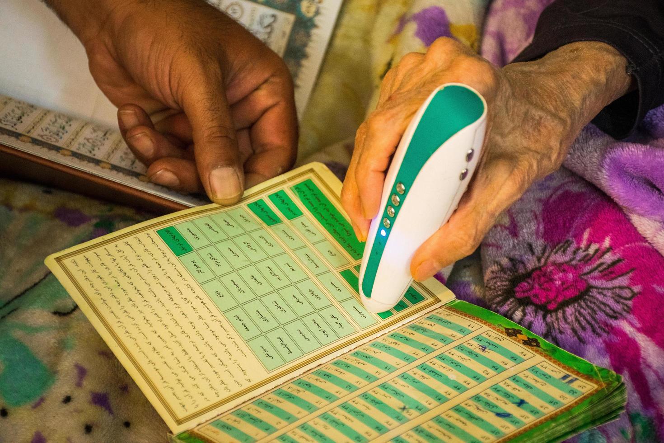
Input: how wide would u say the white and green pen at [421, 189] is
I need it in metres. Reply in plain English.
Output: To fit around the white and green pen at [421, 189], the fingers should spread 0.043 m.
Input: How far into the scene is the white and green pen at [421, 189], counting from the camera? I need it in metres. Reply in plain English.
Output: The image puts the white and green pen at [421, 189] at a depth of 0.455 m.
